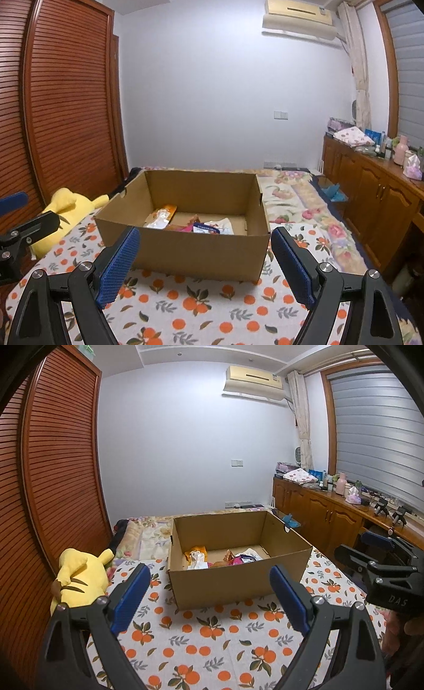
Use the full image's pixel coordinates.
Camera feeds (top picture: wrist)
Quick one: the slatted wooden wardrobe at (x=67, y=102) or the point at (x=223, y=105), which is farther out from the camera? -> point at (x=223, y=105)
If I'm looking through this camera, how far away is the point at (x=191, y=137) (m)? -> 2.229
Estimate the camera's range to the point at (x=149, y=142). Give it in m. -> 2.304
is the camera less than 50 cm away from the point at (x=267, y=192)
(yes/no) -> No.
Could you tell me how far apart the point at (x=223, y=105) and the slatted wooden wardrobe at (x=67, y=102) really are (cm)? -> 163.2
